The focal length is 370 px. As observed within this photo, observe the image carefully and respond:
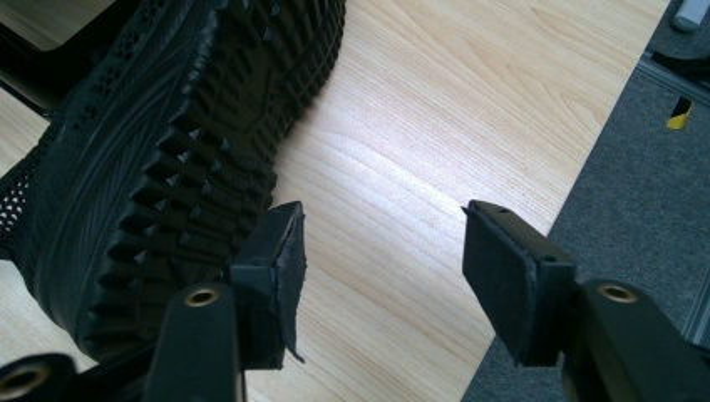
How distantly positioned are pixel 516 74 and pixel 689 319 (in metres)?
0.955

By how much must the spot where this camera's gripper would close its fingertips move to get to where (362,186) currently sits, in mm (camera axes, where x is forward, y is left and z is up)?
(100, 4, 15)

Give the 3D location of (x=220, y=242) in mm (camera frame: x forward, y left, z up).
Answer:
(159, 59, -18)

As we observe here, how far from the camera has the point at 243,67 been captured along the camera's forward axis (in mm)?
152

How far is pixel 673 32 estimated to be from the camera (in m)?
1.079

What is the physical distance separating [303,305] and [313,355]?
2.5 centimetres

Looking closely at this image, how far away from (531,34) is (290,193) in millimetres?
200

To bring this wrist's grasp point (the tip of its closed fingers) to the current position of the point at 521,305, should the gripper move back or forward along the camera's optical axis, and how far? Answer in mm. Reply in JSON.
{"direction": "back", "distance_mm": 39}

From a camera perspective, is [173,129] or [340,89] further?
[340,89]

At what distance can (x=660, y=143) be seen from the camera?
96.8cm

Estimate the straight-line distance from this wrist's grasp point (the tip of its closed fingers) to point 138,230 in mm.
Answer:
79

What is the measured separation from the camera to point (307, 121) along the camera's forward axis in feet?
0.735

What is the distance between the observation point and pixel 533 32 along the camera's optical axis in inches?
9.95

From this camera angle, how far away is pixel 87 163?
12.5 centimetres

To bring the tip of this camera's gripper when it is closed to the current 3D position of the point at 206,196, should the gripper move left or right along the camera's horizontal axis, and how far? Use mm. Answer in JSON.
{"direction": "left", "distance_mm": 68}

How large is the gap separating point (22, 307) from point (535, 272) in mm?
236

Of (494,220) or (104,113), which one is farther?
(104,113)

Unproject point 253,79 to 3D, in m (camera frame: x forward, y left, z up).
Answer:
(0.160, 0.044, 0.054)

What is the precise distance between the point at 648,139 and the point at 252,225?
116.9 centimetres

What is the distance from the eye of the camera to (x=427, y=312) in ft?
0.630

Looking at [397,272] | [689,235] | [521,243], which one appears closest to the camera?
[521,243]

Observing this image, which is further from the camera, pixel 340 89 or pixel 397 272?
pixel 340 89

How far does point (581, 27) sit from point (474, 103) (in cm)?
10.6

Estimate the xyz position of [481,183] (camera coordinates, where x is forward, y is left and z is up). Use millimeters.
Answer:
(216, -75, 10)

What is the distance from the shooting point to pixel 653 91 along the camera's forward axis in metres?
1.020

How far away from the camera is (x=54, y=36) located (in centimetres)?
23.4

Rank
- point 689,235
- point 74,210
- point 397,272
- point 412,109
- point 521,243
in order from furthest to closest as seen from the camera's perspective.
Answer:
point 689,235, point 412,109, point 397,272, point 74,210, point 521,243
